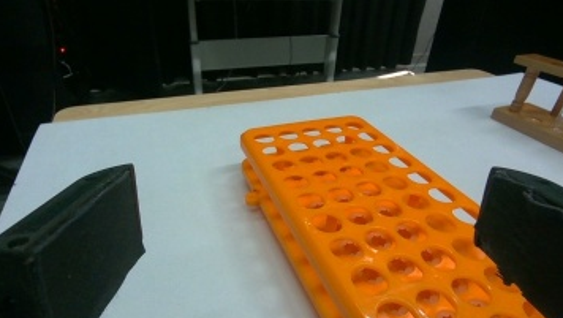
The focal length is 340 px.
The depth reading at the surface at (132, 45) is 5.3 feet.
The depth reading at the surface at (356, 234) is 0.7 feet.
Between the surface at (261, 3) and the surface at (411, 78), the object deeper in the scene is the surface at (261, 3).
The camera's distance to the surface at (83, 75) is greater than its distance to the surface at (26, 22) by 2.3 feet.
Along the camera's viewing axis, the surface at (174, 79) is 7.2 feet out.
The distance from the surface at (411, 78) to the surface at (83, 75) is 5.7 feet.
